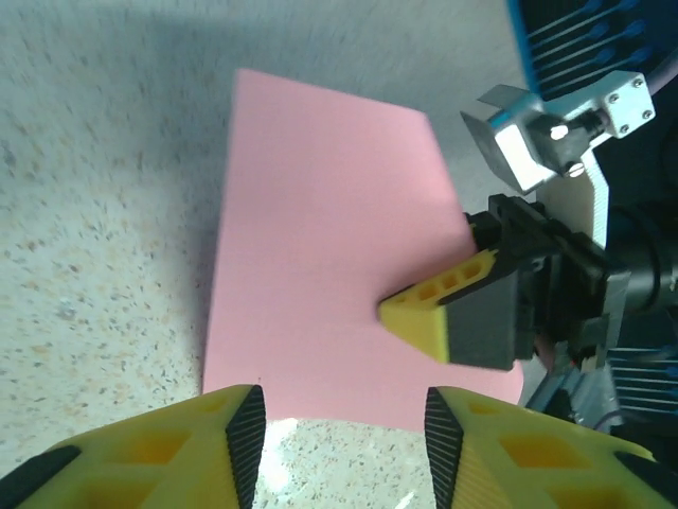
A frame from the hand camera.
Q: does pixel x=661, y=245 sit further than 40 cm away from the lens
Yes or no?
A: no
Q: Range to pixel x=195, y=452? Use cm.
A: 6.2 cm
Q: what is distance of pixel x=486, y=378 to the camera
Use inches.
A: 9.1 in
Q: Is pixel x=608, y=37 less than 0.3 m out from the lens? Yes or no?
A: no
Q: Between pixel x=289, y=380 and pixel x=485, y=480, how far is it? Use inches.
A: 7.1 in
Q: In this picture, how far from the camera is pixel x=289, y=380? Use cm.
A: 23.1 cm
